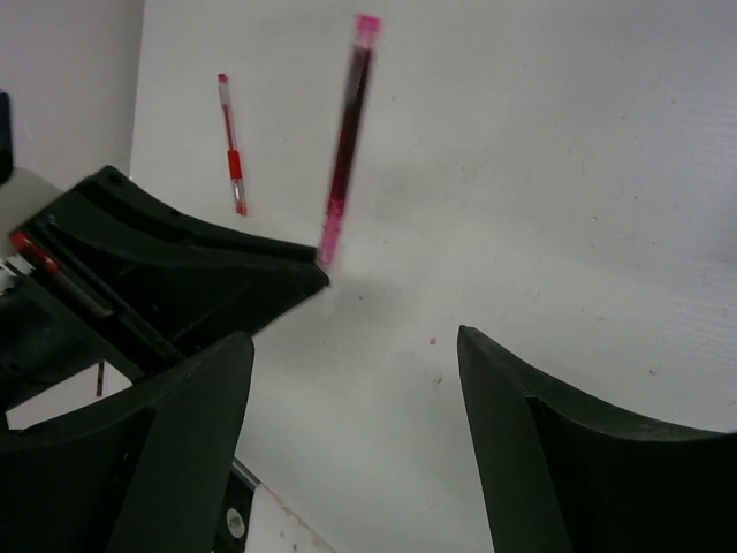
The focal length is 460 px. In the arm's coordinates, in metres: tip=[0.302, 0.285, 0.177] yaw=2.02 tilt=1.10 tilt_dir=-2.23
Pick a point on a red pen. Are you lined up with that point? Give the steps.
Red pen: pixel (234, 156)
Going straight down, the gripper lands at: (535, 321)
Error right in the image ≈ -0.289 m
Error up in the image ≈ 0.159 m
Image right, in the arm's axes = (cos(yaw), sin(yaw)) = (cos(2.02), sin(2.02)) = (-0.434, 0.901)
Image up, in the arm's axes = (-sin(yaw), cos(yaw)) = (-0.901, -0.434)
Move = error right × image right + error up × image up = -0.289 × (-0.434, 0.901) + 0.159 × (-0.901, -0.434) = (-0.018, -0.329) m
New position = tip + move = (0.302, 0.285) + (-0.018, -0.329) = (0.284, -0.044) m
Length of the move = √((-0.018)² + (-0.329)²) = 0.329 m
Lined up (within 0.02 m)? 0.329 ≥ 0.02, so no
